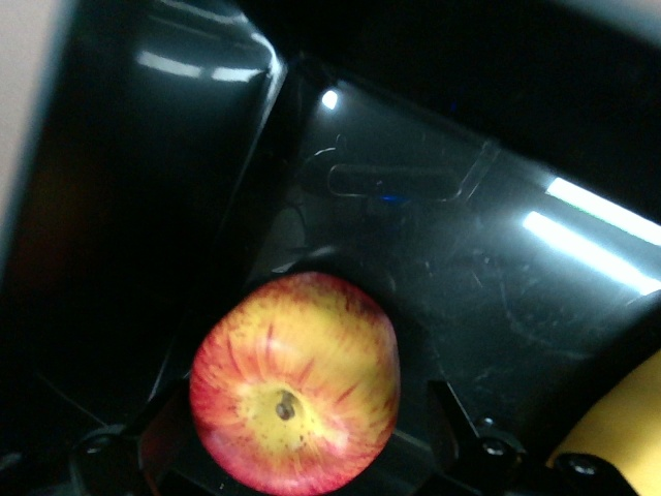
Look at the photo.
**Estimate depth: the apple. Tell me briefly.**
About 116 mm.

**what correction lines the end effector up with the apple? horizontal and vertical
Answer in a sentence.**
The move is 1 mm to the left and 31 mm up.

